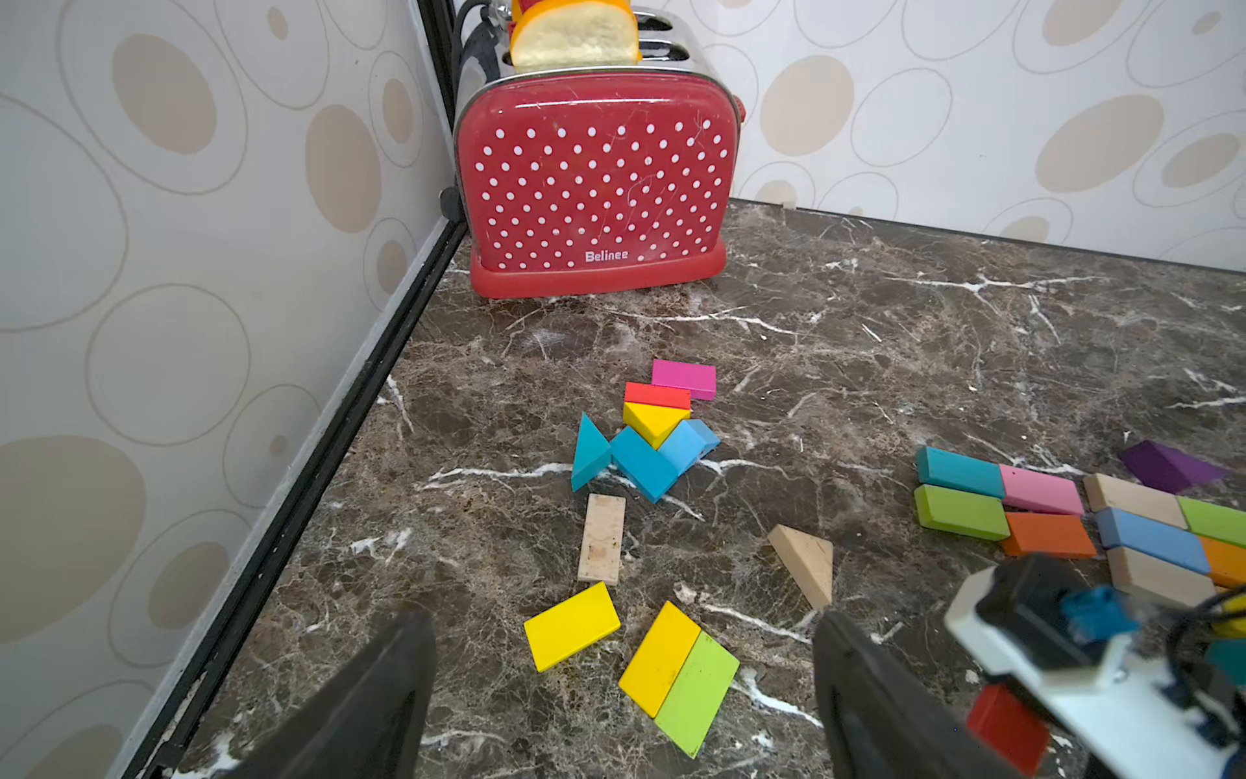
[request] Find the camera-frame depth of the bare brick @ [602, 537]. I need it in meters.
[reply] 0.329
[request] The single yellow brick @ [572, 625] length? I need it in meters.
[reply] 0.060
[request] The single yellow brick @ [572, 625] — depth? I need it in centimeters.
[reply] 29.7
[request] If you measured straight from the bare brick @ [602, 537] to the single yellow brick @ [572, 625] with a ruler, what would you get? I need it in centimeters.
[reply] 5.9
